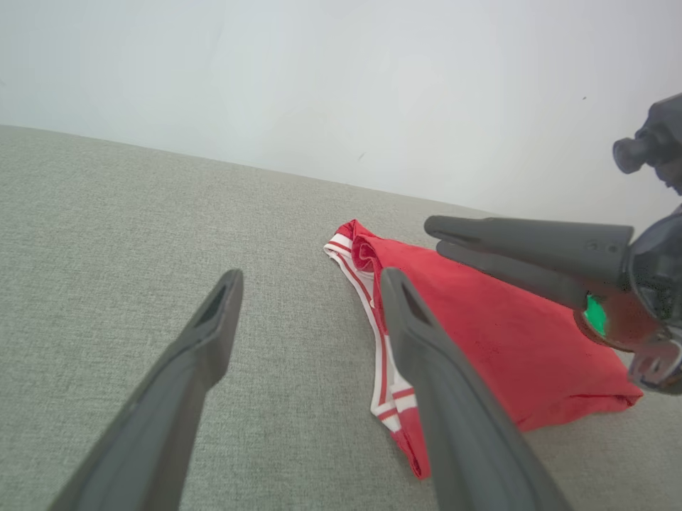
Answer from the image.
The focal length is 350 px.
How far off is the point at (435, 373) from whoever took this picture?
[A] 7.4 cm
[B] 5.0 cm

[A]

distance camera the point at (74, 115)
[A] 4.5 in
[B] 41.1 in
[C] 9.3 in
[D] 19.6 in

[D]

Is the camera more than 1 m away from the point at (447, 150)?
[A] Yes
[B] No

[B]

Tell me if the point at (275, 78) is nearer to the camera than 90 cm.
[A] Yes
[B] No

[A]

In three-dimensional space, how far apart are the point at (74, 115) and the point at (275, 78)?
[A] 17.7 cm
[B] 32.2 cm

[B]

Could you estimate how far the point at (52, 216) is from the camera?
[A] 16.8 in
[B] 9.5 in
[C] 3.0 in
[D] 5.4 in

[B]

